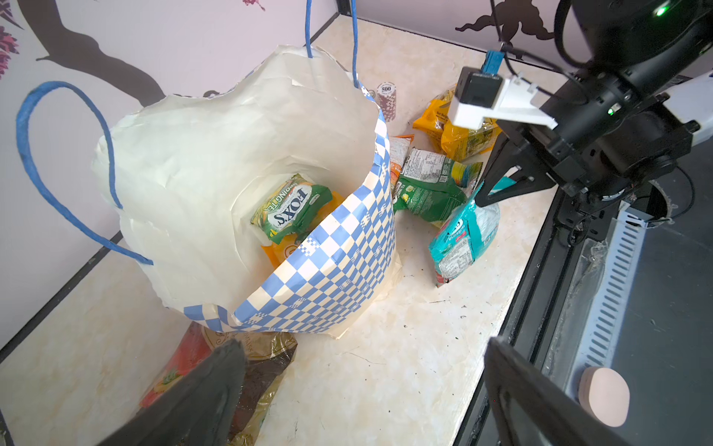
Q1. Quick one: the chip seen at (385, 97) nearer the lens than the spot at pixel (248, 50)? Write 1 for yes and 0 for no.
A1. 1

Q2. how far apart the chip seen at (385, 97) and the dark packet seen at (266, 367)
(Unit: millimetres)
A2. 490 mm

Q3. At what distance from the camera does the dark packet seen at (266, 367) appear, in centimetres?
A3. 34.0 cm

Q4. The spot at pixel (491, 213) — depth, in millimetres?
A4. 321 mm

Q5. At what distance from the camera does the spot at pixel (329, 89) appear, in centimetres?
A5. 29.8 cm

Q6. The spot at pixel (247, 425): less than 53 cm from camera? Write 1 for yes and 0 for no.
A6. 1

